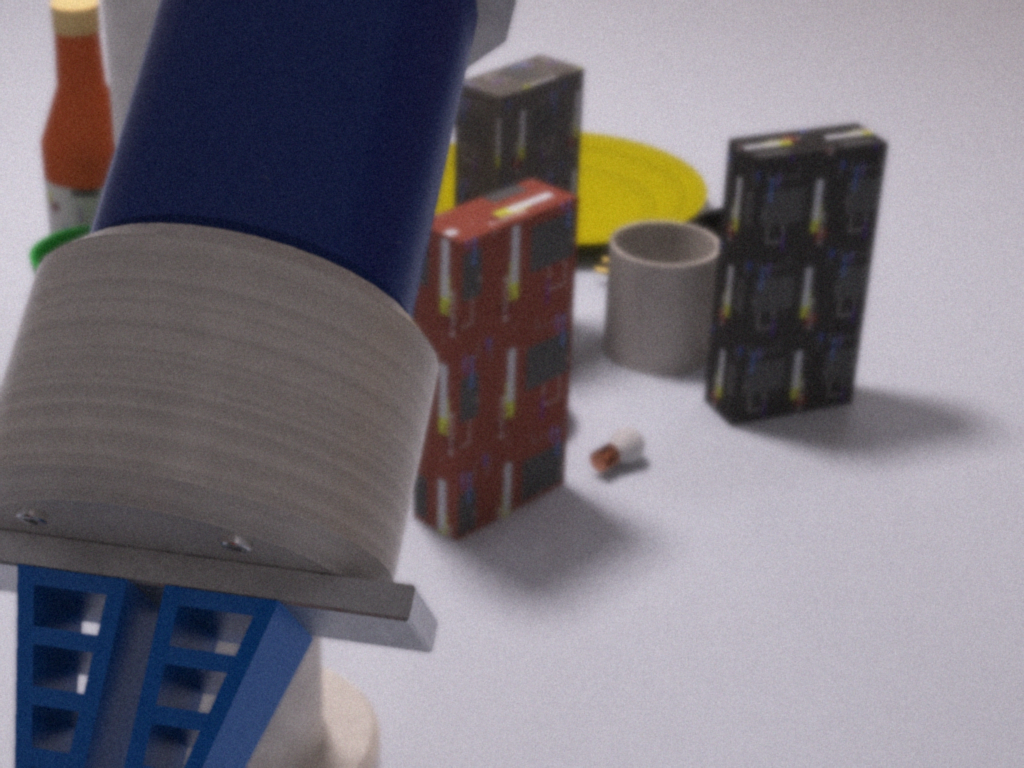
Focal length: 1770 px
* **nearest to cam (the point at <476, 25>|the mug at <660, 297>):** The point at <476, 25>.
* **straight-line distance the point at <476, 25> to the bulb at <619, 449>:** 29.8 in.
* **distance from camera to the bulb at <619, 449>:** 42.7 in.
